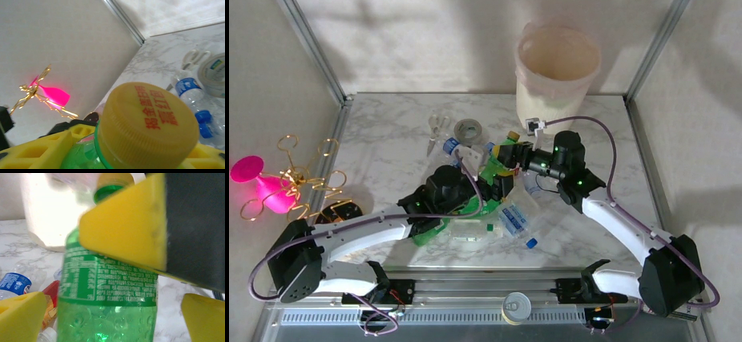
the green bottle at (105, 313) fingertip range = 32 millimetres
